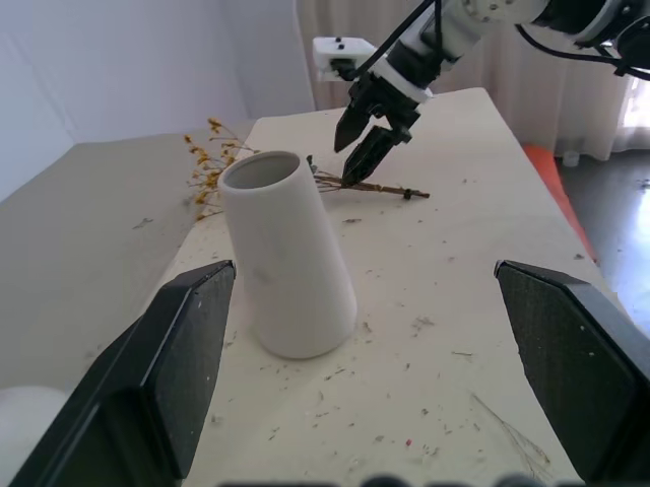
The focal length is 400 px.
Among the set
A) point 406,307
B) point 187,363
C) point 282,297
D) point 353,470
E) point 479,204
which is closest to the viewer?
point 187,363

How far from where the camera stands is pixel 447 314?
0.976 feet

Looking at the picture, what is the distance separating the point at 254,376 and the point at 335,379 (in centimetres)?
5.9

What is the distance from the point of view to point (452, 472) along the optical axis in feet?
0.69

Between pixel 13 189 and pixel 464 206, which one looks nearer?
pixel 464 206

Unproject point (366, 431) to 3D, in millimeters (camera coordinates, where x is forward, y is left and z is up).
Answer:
(237, -24, -111)

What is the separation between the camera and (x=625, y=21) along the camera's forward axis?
32.7cm

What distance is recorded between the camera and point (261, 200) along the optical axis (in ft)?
0.75

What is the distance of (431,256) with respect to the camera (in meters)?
0.35

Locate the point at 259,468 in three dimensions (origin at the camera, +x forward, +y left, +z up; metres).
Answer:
(0.231, 0.038, -0.130)

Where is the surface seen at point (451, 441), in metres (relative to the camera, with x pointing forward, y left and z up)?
(0.224, -0.071, -0.111)

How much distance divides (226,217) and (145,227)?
29.4 cm

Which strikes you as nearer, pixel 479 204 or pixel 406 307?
pixel 406 307

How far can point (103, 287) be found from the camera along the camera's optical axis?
16.06 inches

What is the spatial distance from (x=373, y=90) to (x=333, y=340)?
10.35 inches

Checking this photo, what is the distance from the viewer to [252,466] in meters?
0.23

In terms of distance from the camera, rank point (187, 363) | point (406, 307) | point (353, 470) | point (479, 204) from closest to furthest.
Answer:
point (187, 363) < point (353, 470) < point (406, 307) < point (479, 204)

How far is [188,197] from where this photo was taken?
1.756ft

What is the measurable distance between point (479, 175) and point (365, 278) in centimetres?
20.2

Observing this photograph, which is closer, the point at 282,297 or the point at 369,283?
the point at 282,297

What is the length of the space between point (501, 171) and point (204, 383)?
0.44 m

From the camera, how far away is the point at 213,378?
0.09 m

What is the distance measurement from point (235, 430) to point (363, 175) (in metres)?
0.31
